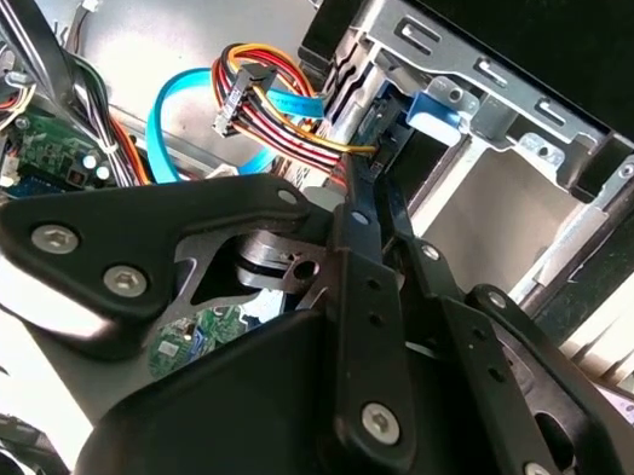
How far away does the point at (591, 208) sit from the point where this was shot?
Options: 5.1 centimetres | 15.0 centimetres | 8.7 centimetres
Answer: 15.0 centimetres
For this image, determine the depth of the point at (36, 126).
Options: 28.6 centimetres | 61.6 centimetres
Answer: 28.6 centimetres
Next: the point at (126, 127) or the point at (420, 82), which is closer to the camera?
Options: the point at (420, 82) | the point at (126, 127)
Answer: the point at (420, 82)
